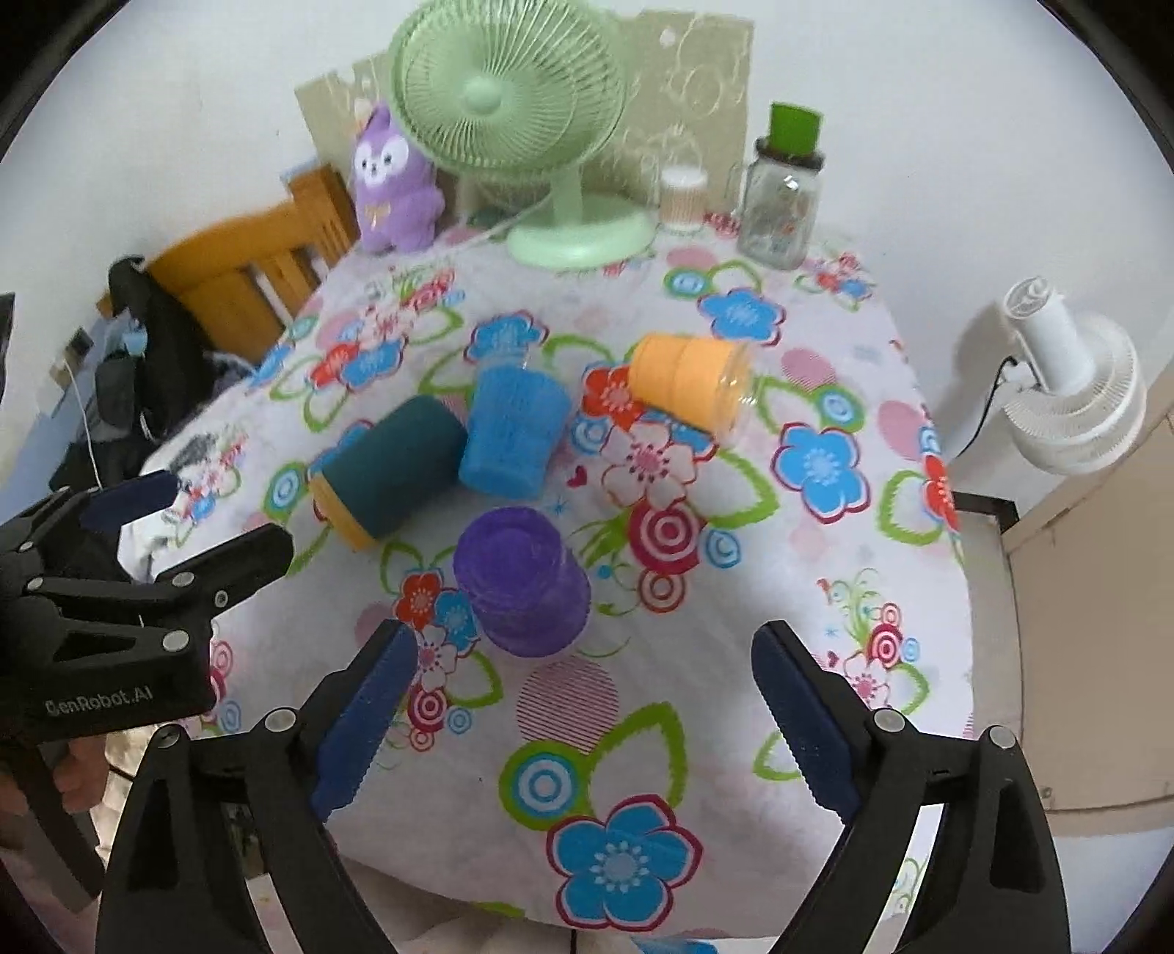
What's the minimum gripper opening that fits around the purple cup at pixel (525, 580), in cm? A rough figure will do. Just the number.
5
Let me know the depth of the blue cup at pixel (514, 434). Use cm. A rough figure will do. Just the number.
27
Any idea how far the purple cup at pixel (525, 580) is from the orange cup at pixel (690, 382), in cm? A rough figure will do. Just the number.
17
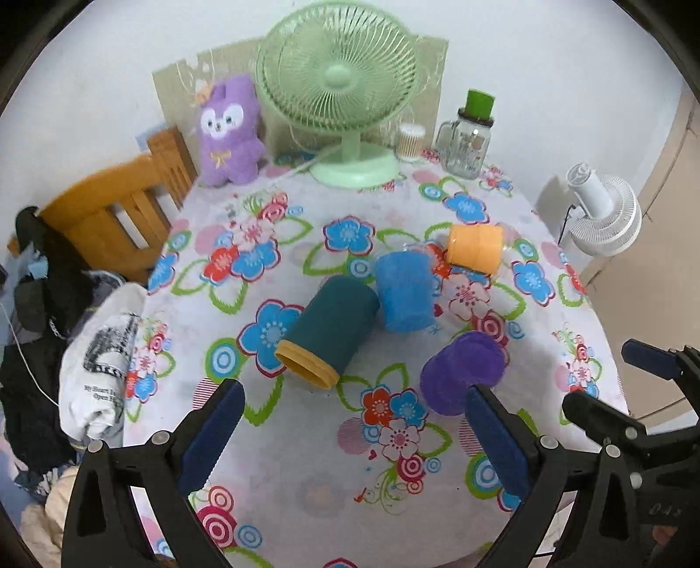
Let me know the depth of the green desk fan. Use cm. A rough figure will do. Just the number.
27
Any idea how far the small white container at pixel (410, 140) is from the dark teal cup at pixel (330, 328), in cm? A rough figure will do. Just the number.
43
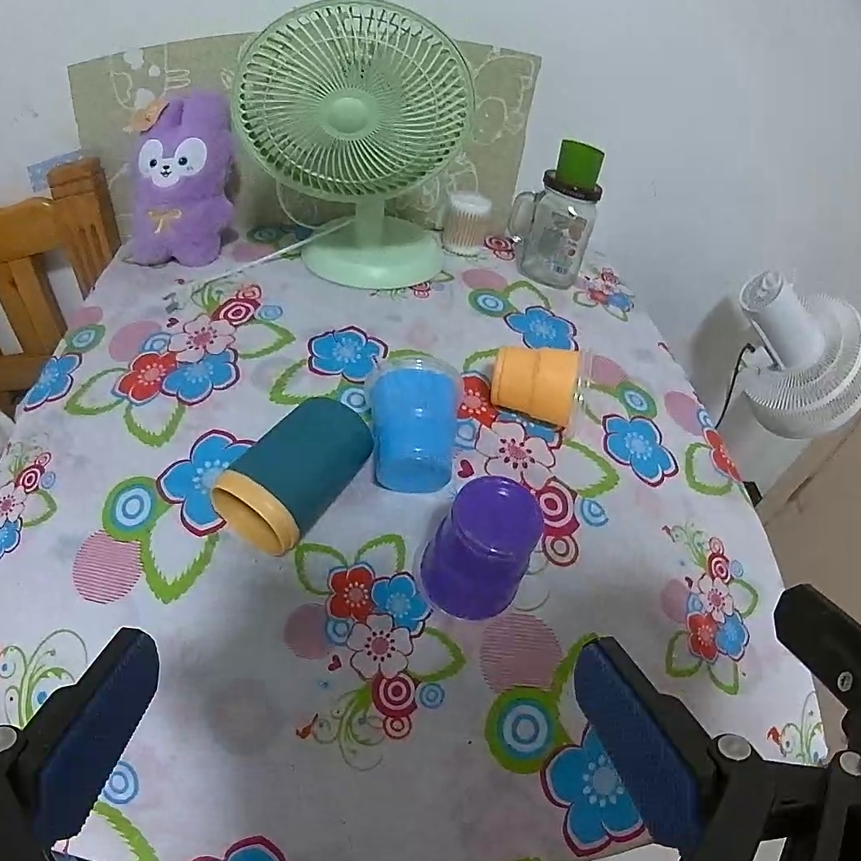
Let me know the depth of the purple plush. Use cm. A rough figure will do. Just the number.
48
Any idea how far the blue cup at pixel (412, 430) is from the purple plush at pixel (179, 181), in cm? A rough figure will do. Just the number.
43
